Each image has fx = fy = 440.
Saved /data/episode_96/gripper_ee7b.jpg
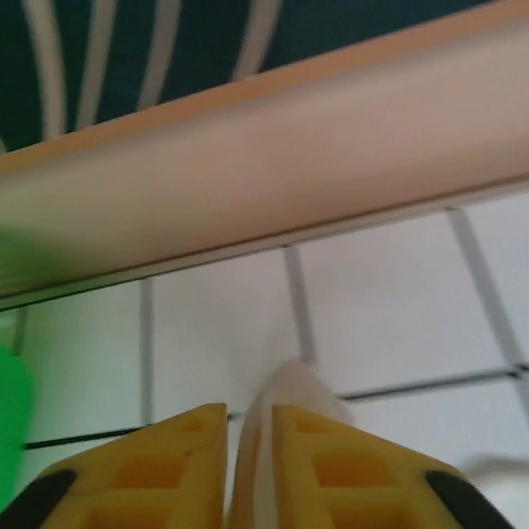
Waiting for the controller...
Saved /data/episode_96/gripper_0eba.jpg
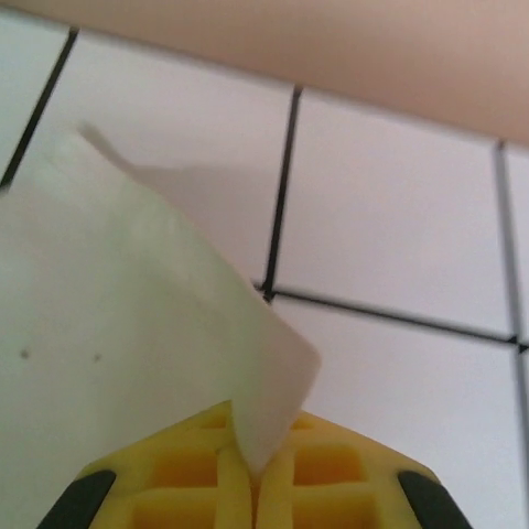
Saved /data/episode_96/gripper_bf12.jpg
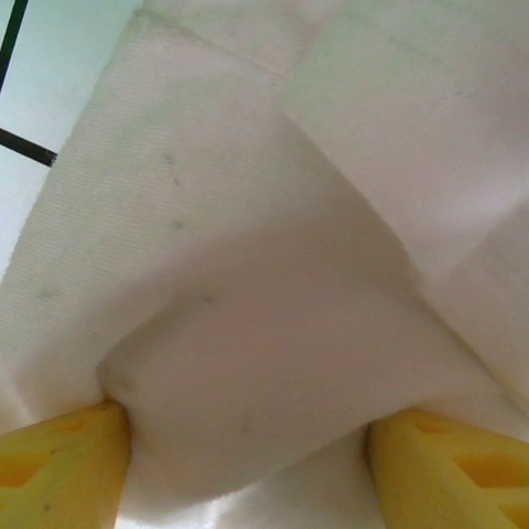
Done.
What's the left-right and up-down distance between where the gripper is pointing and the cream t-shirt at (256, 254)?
Right: 0.1 cm, then up: 3.2 cm
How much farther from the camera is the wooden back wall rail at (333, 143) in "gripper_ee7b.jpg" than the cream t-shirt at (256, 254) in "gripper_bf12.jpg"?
12.6 cm
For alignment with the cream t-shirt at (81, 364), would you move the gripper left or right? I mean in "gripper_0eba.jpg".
Left
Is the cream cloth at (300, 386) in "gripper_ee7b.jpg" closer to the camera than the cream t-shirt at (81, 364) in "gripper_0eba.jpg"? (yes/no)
No
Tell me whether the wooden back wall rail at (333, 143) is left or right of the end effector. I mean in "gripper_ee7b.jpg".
Right
